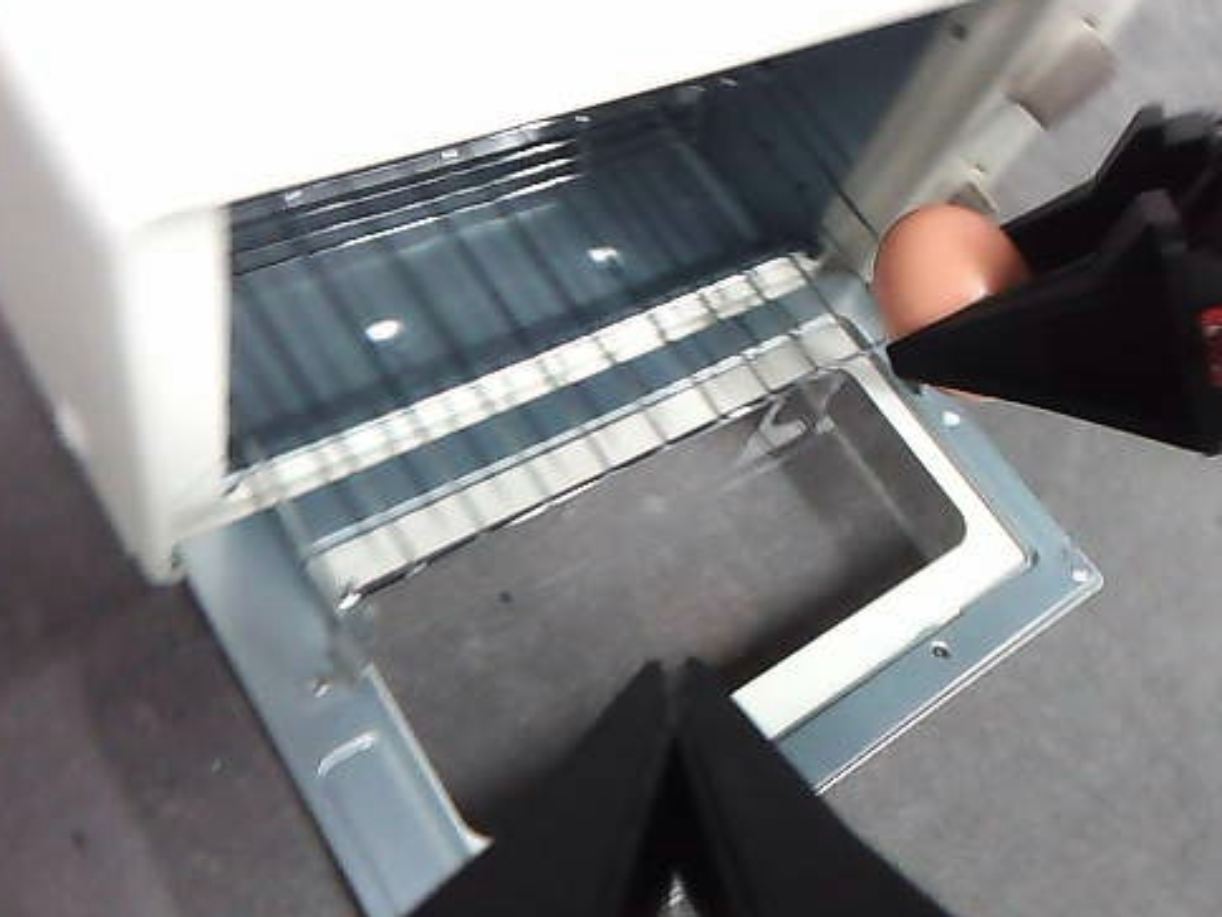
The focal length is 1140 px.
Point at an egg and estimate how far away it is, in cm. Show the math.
Position in the image: (945, 256)
Edges: (871, 290), (1001, 230)
Size in the image = √((1001 − 871)² + (290 − 230)²) = 143 px
True size ≈ 4.2 cm
Distance = focal length × true size / size in the image = 1140 × 4.2 / 143 = 33.5 cm
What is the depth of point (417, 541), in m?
0.37
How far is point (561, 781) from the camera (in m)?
0.09
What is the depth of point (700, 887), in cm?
10.5
